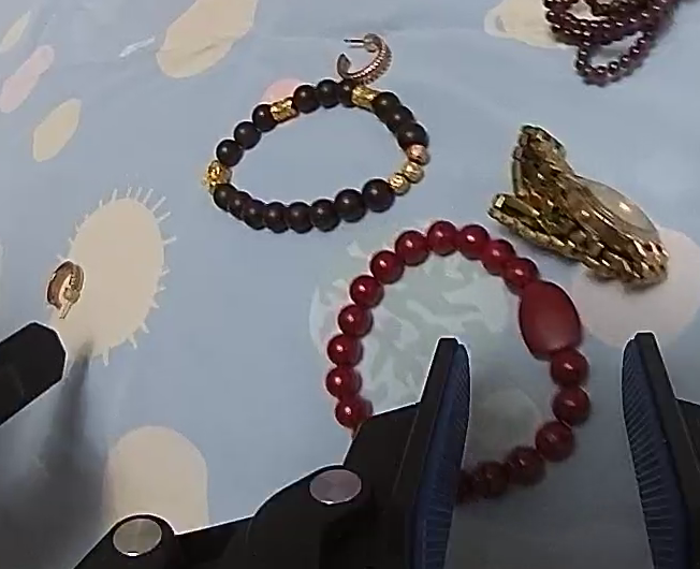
Operator: How far into the scene is the spot at pixel (140, 422), counting from the camera? (Unit: cm) Roughly is fine. Number only.
Robot: 19
Operator: The spot at pixel (126, 145) — depth? (Unit: cm) Roughly is fine. Number only.
Robot: 25
Operator: Camera distance of the spot at pixel (448, 276)? (Unit: cm) Roughly is fine. Number only.
Robot: 16
Operator: Determine whether the spot at pixel (584, 491) is positioned at a distance of less than 20 centimetres from the camera.
Robot: Yep.
Operator: From where this photo was taken, how far away is the spot at pixel (562, 83)? (Unit: cm) Roughly is fine. Number only.
Robot: 16
Operator: depth of the spot at pixel (466, 460)
(Unit: cm) Roughly is fine. Number only.
Robot: 14
